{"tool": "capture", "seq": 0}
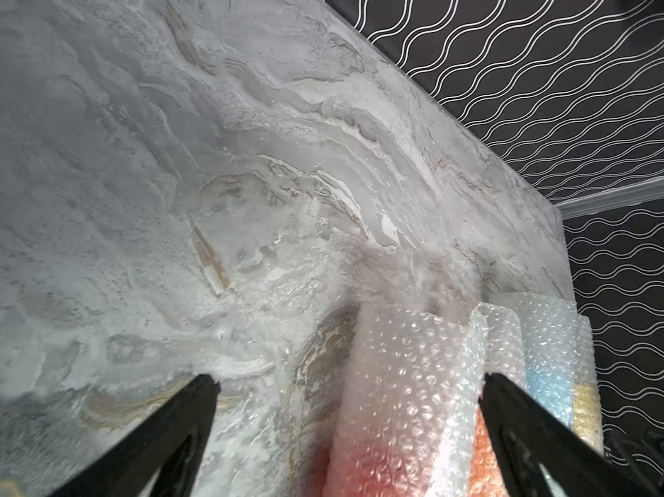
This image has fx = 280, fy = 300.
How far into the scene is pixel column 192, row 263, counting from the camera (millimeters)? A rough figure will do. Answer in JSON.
{"estimate_mm": 195}
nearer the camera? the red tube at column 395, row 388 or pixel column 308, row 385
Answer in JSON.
{"estimate": "red tube at column 395, row 388"}
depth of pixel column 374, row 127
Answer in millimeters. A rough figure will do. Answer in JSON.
{"estimate_mm": 323}
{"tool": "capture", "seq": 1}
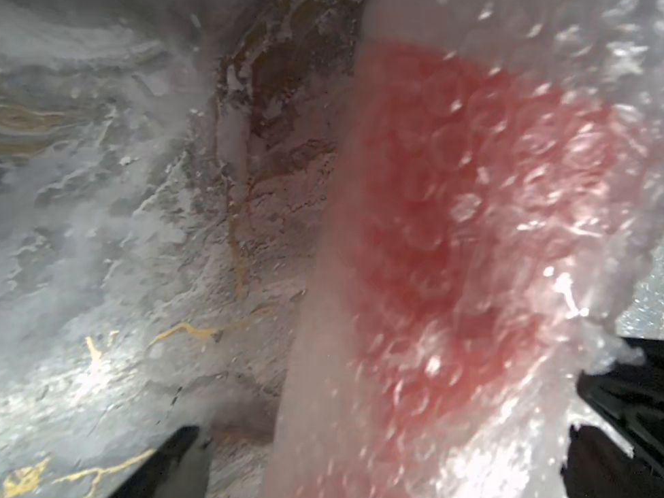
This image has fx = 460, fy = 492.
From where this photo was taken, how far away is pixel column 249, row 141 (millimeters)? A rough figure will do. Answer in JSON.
{"estimate_mm": 162}
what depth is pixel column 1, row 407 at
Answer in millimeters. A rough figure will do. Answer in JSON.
{"estimate_mm": 140}
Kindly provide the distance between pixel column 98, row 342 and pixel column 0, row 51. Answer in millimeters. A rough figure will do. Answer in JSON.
{"estimate_mm": 78}
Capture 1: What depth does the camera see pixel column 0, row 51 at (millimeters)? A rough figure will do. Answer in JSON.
{"estimate_mm": 116}
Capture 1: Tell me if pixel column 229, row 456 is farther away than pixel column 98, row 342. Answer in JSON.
{"estimate": true}
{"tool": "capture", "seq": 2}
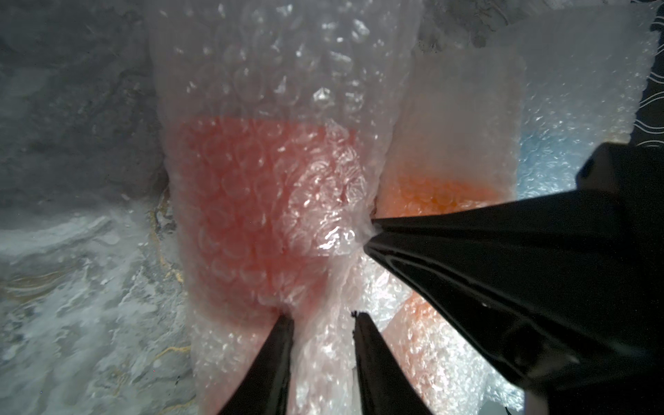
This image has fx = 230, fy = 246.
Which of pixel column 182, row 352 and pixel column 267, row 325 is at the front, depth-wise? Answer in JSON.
{"estimate": "pixel column 267, row 325"}
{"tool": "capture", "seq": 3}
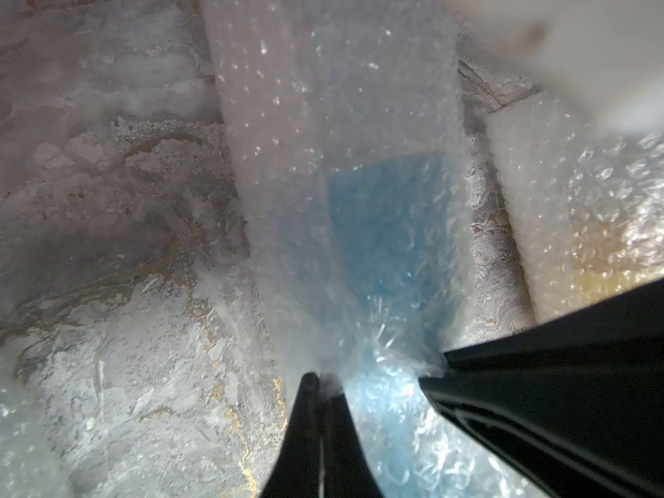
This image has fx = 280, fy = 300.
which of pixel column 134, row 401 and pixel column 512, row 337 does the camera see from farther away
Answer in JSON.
{"estimate": "pixel column 134, row 401"}
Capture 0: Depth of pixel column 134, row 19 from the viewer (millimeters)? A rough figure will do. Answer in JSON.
{"estimate_mm": 199}
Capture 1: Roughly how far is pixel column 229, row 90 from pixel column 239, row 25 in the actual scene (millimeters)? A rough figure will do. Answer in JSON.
{"estimate_mm": 20}
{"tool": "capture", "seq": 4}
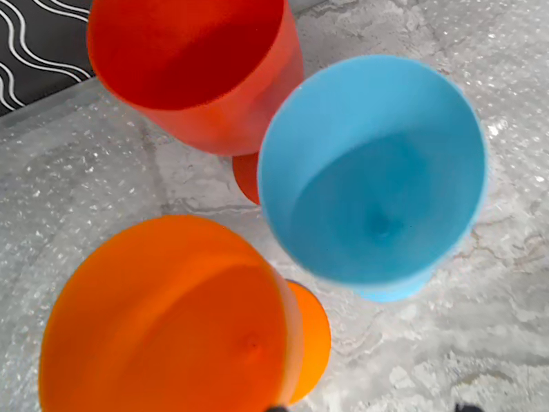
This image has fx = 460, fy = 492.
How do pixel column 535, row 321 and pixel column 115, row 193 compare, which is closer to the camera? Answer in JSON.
{"estimate": "pixel column 535, row 321"}
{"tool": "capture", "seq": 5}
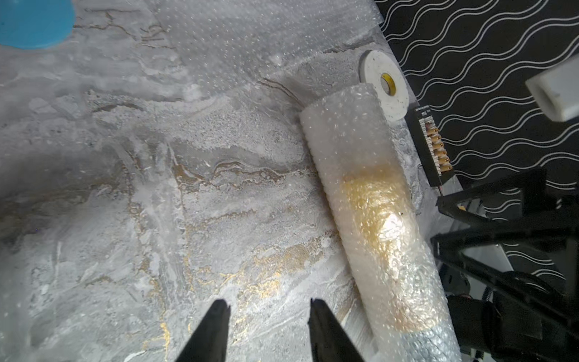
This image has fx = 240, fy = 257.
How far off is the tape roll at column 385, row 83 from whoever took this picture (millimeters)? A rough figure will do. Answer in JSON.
{"estimate_mm": 456}
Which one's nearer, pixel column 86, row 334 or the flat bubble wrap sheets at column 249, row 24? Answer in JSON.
{"estimate": "pixel column 86, row 334"}
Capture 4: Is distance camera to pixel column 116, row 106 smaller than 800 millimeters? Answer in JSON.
{"estimate": true}
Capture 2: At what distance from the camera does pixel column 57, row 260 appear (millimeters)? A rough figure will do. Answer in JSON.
{"estimate_mm": 114}
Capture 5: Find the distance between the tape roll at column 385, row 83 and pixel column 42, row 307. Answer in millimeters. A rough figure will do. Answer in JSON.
{"estimate_mm": 522}
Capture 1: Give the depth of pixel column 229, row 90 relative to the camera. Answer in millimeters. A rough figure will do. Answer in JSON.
{"estimate_mm": 152}
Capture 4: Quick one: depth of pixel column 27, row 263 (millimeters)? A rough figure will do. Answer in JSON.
{"estimate_mm": 383}
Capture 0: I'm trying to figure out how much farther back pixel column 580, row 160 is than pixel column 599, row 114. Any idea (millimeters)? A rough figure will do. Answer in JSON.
{"estimate_mm": 102}
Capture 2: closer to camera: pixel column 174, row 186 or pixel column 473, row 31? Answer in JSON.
{"estimate": "pixel column 174, row 186"}
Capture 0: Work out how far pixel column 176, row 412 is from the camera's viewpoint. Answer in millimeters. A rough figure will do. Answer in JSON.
{"estimate_mm": 83}
